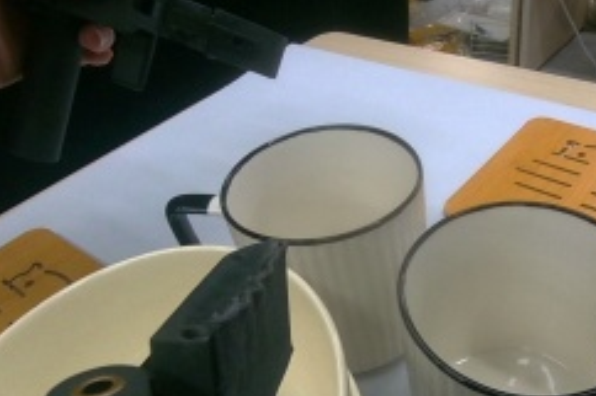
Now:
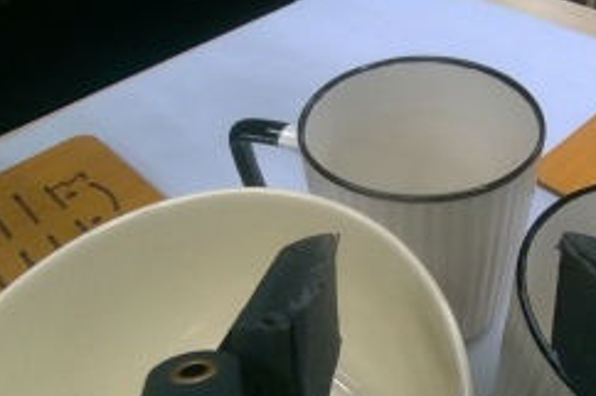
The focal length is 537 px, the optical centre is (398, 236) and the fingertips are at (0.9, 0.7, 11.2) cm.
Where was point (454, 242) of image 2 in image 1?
[356, 274]
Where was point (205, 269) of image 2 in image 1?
[147, 319]
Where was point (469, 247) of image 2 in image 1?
[370, 277]
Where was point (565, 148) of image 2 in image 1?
[470, 186]
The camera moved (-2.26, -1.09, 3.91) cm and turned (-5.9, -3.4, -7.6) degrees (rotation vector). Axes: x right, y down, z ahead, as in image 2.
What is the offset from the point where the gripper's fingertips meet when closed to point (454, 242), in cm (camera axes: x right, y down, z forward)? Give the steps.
Match in image 1: (356, 274)
Lens distortion: small
Corrected for the turn = (356, 274) rotated by (5.9, 3.4, 7.6) degrees = (387, 215)
Disparity in x = 387 - 454 = -67 px
Pixels from centre = 387 - 398 = -11 px
Depth = (focal length * move right - pixels from centre * move ahead) / disparity = (537 * (-2.26) - (-11) * 3.91) / (-67) = (-1213.62 - (-43.01)) / (-67) = -1170.61 / (-67) = 17.5 cm
Right of the camera = (x - centre x) * depth / focal length = (454 - 398) * 17.5 / 537 = 1.8 cm
Down from the camera = (y - centre y) * depth / focal length = (242 - 236) * 17.5 / 537 = 0.2 cm
From the fingertips = (right, down, depth) - fingertips = (1.8, 0.2, 17.5) - (0.9, 0.7, 11.2) = (0.9, -0.5, 6.3) cm
Between the fingers? no
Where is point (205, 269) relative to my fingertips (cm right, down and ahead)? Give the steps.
Match in image 1: (147, 319)
Lens distortion: small
Corrected for the turn = (147, 319) rotated by (5.9, 3.4, 7.6) degrees = (182, 231)
Disparity in y = 231 - 269 = -38 px
Pixels from centre = 231 - 236 = -5 px
Depth = (focal length * move down - pixels from centre * move ahead) / disparity = (537 * (-1.09) - (-5) * 3.91) / (-38) = (-585.33 - (-19.55)) / (-38) = -565.78 / (-38) = 14.9 cm
Right of the camera = (x - centre x) * depth / focal length = (205 - 398) * 14.9 / 537 = -5.4 cm
Down from the camera = (y - centre y) * depth / focal length = (269 - 236) * 14.9 / 537 = 0.9 cm
From the fingertips = (right, down, depth) - fingertips = (-5.4, 0.9, 14.9) - (0.9, 0.7, 11.2) = (-6.3, 0.2, 3.7) cm
Between the fingers? no
